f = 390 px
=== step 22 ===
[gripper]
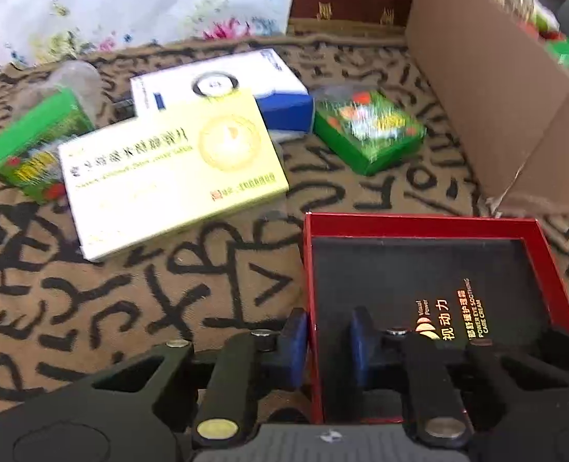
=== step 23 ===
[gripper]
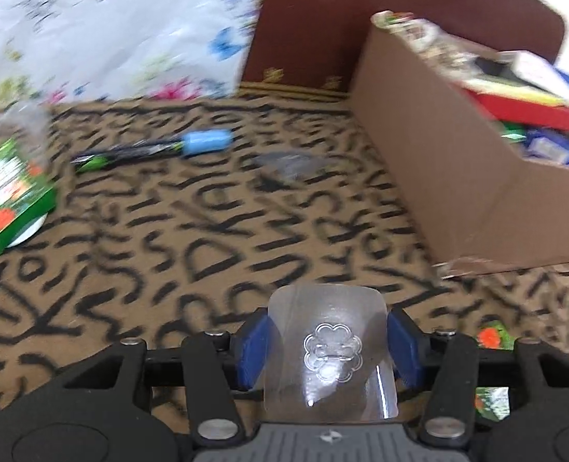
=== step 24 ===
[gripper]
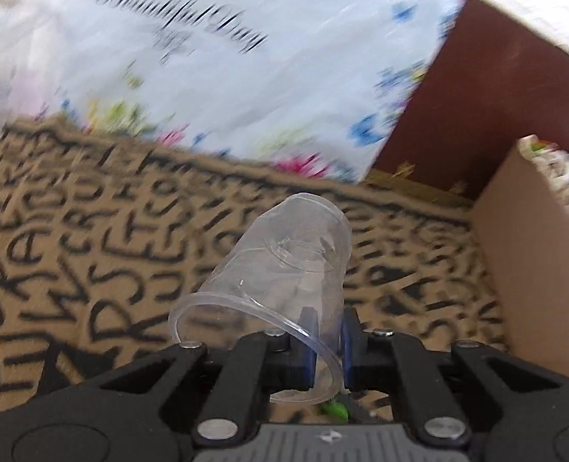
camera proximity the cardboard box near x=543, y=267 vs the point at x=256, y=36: The cardboard box near x=543, y=267.
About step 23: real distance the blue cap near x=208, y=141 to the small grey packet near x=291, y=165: 7.4 centimetres.
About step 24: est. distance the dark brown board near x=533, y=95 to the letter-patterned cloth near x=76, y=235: 45.1 centimetres.
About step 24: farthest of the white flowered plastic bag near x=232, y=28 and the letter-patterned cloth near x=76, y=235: The white flowered plastic bag.
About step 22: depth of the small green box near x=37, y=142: 17.1 centimetres.
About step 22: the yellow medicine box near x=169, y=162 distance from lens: 19.5 centimetres.
